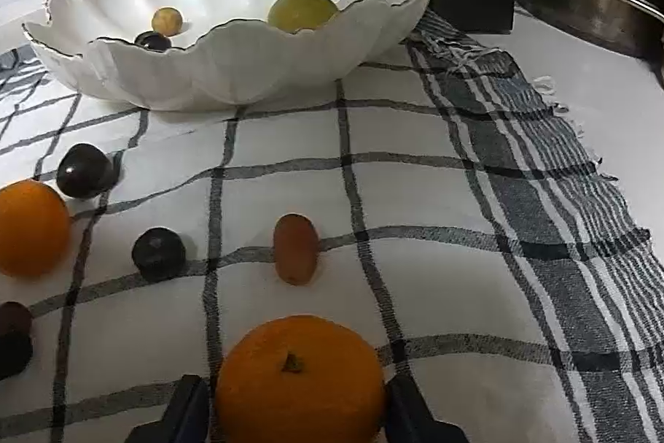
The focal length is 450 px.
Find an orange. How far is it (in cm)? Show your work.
Pixel: (299, 385)
Edges: (217, 416), (382, 379)
Span in pixels = sqrt((382 - 217)^2 + (416 - 379)^2) = 169 px
True span ≈ 4.3 cm
Depth = focal length * true span / span in pixels = 450 * 4.3 / 169 = 11.4 cm
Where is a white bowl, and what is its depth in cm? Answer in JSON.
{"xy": [226, 59], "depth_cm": 18.7}
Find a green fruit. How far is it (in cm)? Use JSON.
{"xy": [299, 9], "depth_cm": 24.0}
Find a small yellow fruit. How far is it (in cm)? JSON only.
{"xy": [165, 20], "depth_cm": 31.7}
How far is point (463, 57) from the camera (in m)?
0.28
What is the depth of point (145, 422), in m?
0.14
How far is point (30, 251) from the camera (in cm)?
16.5
